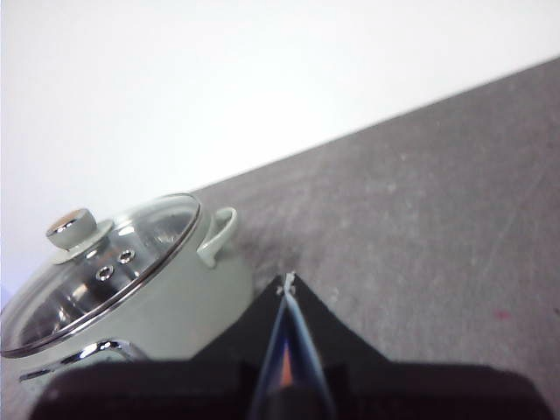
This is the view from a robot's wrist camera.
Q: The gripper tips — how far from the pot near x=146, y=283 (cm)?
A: 23.2
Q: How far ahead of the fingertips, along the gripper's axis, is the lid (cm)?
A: 28.0
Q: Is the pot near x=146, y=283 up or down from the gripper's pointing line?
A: down
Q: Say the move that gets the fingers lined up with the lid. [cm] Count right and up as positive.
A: (-26.3, -19.6)
